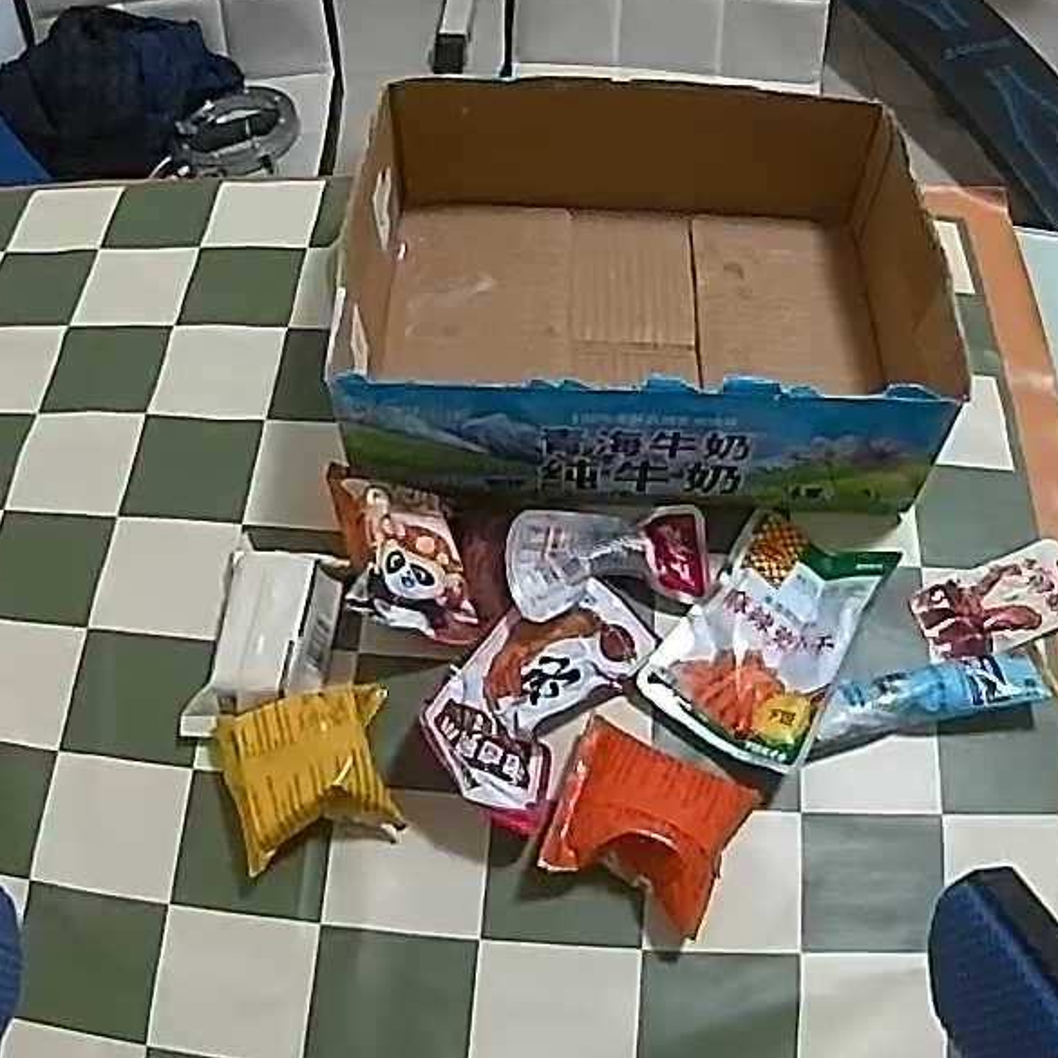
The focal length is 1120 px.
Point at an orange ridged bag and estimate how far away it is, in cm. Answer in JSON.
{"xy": [648, 820], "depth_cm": 53.3}
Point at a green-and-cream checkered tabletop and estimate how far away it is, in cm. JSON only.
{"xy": [140, 335], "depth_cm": 75.0}
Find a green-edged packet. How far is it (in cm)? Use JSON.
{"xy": [765, 639], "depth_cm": 61.1}
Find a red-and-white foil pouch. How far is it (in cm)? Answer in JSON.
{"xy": [530, 702], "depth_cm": 59.7}
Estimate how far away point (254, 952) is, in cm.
54.1
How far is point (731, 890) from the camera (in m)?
0.55
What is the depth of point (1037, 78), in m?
1.75
